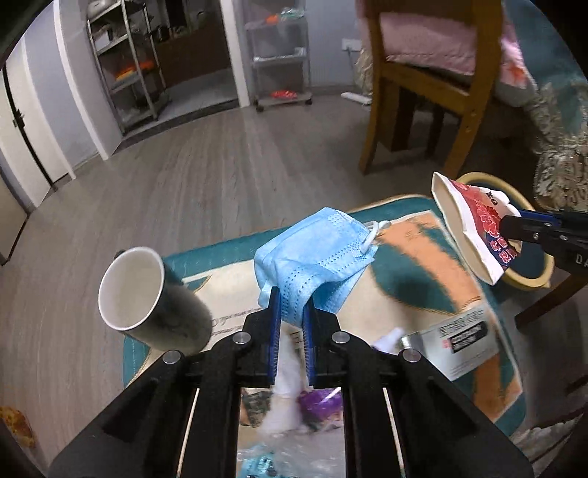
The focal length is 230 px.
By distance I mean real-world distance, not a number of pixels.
Say how far pixel (327, 118) is from pixel (430, 278). Answer in a sentence.
=> The direct distance between pixel (327, 118) and pixel (430, 278) works out to 107 cm.
distance camera pixel (430, 278)
Answer in a sentence.
=> Looking through the camera, pixel (430, 278) is about 25 cm away.
What is the depth value of pixel (327, 118)? Answer in a sentence.
=> Along the camera's viewing axis, pixel (327, 118) is 106 cm out.
